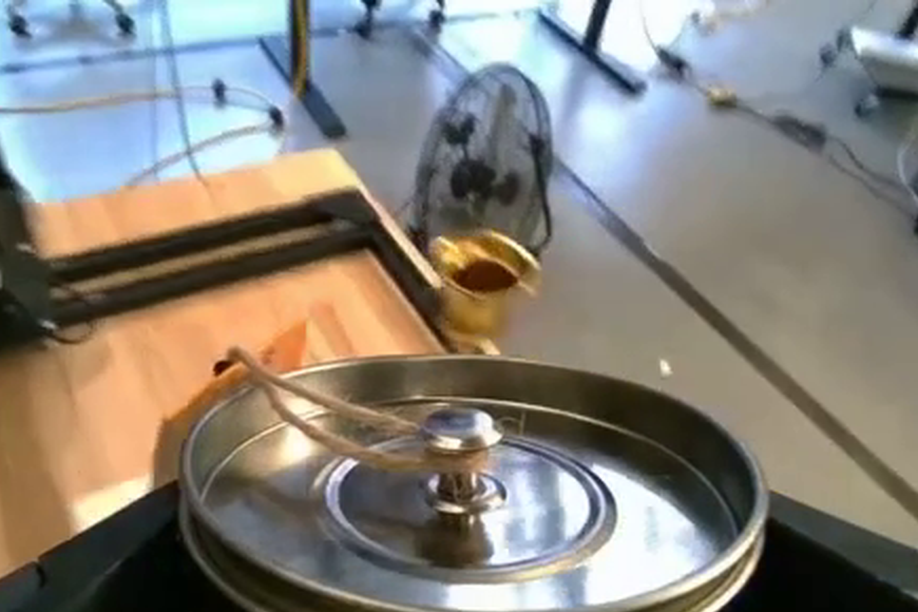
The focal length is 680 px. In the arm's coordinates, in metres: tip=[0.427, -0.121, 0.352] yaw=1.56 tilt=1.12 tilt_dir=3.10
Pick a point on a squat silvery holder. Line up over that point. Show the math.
Squat silvery holder: pixel (467, 496)
Where the gripper would land: (469, 494)
Offset right in the picture ≈ -0.004 m
Offset up in the picture ≈ -0.011 m
Picture right, in the arm's axes = (cos(yaw), sin(yaw)) = (cos(1.56), sin(1.56)) = (0.011, 1.000)
Picture up, in the arm's axes = (-sin(yaw), cos(yaw)) = (-1.000, 0.011)
Move = offset right × picture right + offset up × picture up = -0.004 × (0.011, 1.000) + (-0.011) × (-1.000, 0.011) = (0.011, -0.004) m
New position = tip + move = (0.427, -0.121) + (0.011, -0.004) = (0.438, -0.125) m
Length of the move = √(0.011² + (-0.004)²) = 0.012 m
Already lined up (within 0.02 m)? 0.012 < 0.02, so yes
